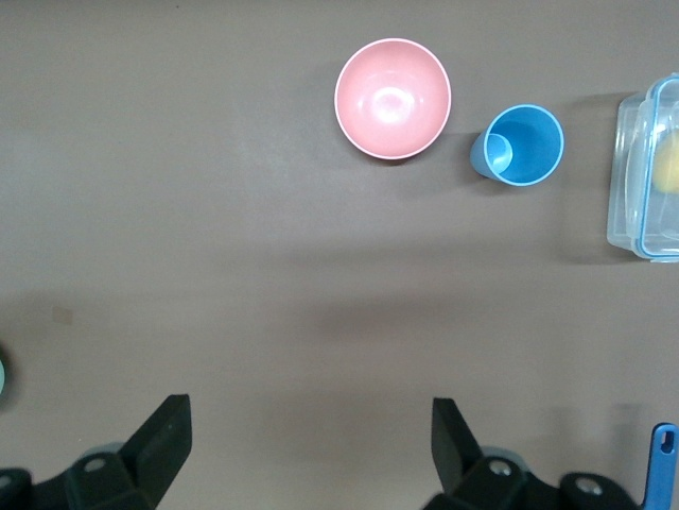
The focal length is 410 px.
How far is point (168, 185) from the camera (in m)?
0.55
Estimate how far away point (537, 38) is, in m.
0.51
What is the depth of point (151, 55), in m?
0.53
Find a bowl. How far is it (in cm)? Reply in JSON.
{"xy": [393, 90], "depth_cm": 51.3}
